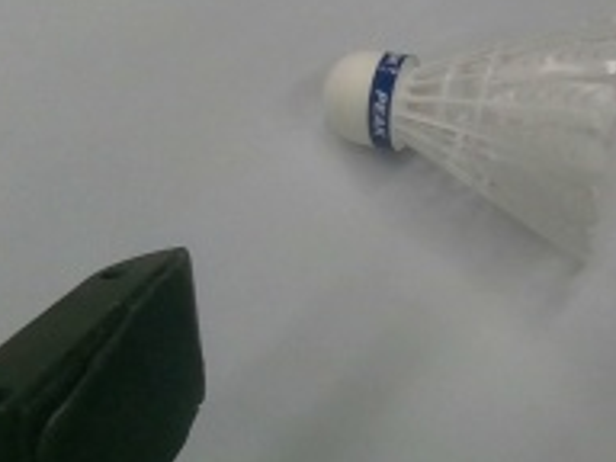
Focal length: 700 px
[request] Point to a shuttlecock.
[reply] (482, 117)
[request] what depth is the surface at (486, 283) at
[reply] The camera is 181 mm from the surface at (486, 283).
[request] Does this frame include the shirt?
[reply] no
